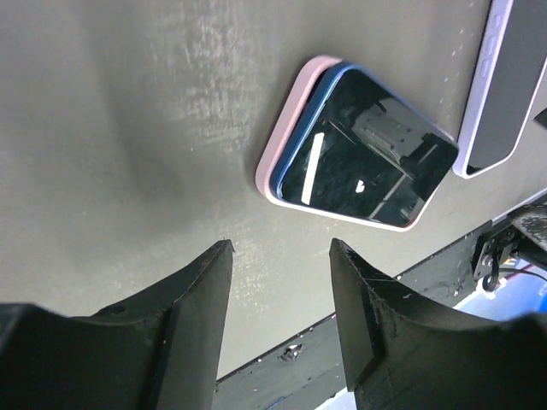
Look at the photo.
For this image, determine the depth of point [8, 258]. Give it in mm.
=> 124
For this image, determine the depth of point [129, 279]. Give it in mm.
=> 157
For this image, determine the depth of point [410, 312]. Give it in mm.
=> 71
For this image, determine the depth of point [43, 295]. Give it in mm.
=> 138
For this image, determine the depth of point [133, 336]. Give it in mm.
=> 53
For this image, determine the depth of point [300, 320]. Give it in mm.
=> 251
